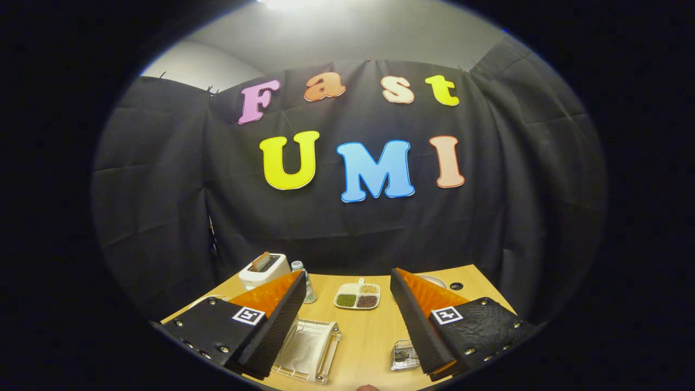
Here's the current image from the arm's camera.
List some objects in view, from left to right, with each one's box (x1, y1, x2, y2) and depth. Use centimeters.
1. white toaster: [238, 253, 291, 290], 53.3 cm
2. bread slice: [251, 251, 270, 272], 50.6 cm
3. yellow letter U: [260, 131, 319, 190], 77.6 cm
4. white divided food tray: [334, 278, 380, 310], 58.9 cm
5. blue letter M: [337, 140, 415, 203], 78.2 cm

